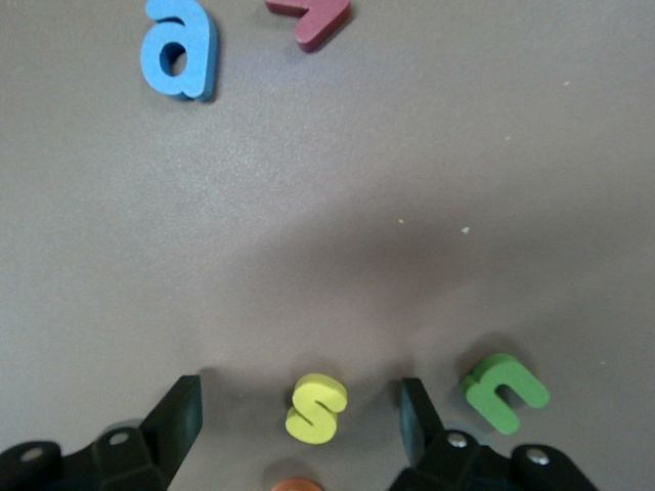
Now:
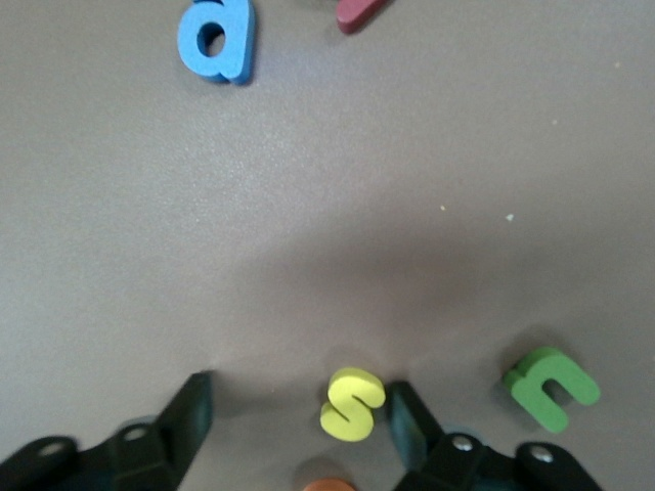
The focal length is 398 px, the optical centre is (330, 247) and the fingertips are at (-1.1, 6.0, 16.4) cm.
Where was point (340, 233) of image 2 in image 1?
[303, 246]
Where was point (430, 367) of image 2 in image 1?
[391, 372]
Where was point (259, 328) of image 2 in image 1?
[242, 329]
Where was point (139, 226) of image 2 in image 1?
[110, 239]
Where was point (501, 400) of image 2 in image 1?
[458, 403]
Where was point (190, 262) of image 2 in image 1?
[160, 273]
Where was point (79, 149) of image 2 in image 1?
[48, 165]
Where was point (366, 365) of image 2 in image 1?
[330, 371]
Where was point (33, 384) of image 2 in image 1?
[24, 384]
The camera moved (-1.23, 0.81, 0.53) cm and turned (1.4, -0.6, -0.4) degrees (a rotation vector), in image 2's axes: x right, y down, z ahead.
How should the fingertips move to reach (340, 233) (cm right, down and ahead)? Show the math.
Match in image 1: (303, 246)
Lens distortion: small
Without the rotation = (303, 246) rotated by (-1.4, 0.6, 0.4) degrees = (307, 256)
Shift in x = 307 − 340 = -33 px
Pixels from centre = 307 − 330 = -23 px
Depth = (focal length × move right − pixels from centre × move ahead) / shift = (398 × (-1.23) − (-23) × 0.53) / (-33) = (-489.54 − (-12.19)) / (-33) = -477.35 / (-33) = 14.5 cm
Right of the camera = (x − centre x) × depth / focal length = (340 − 330) × 14.5 / 398 = 0.4 cm
Down from the camera = (y − centre y) × depth / focal length = (233 − 247) × 14.5 / 398 = -0.5 cm
Offset = (right, down, depth) − fingertips = (0.4, -0.5, 14.5) − (-1.1, 6.0, 16.4) = (1.5, -6.5, -1.9) cm
Between the fingers? no
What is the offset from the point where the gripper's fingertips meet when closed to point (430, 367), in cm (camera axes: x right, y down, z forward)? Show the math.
Match in image 1: (391, 372)
Lens distortion: small
Without the rotation = (391, 372) rotated by (-1.4, 0.6, 0.4) degrees = (395, 383)
Shift in x = 395 − 430 = -35 px
Pixels from centre = 395 − 330 = 65 px
Depth = (focal length × move right − pixels from centre × move ahead) / shift = (398 × (-1.23) − 65 × 0.53) / (-35) = (-489.54 − 34.45) / (-35) = -523.99 / (-35) = 15.0 cm
Right of the camera = (x − centre x) × depth / focal length = (430 − 330) × 15.0 / 398 = 3.8 cm
Down from the camera = (y − centre y) × depth / focal length = (367 − 247) × 15.0 / 398 = 4.5 cm
Offset = (right, down, depth) − fingertips = (3.8, 4.5, 15.0) − (-1.1, 6.0, 16.4) = (4.9, -1.5, -1.4) cm
Between the fingers? maybe
